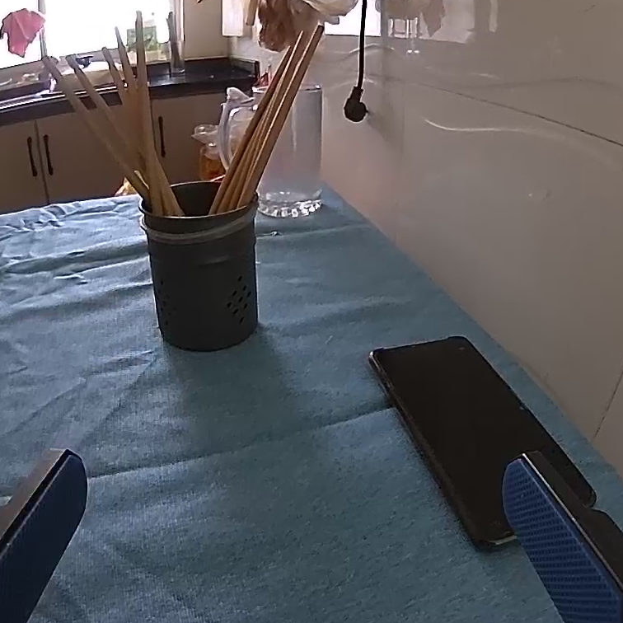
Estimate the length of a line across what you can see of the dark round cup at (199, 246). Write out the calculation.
Physical span ≈ 12.5 cm
Edge pixels: (199, 181), (200, 350)
Span in the image = √((200 − 199)² + (350 − 181)²) = 169 px
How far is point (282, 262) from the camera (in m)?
0.477
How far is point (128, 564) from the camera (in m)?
0.201
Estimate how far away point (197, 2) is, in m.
1.728
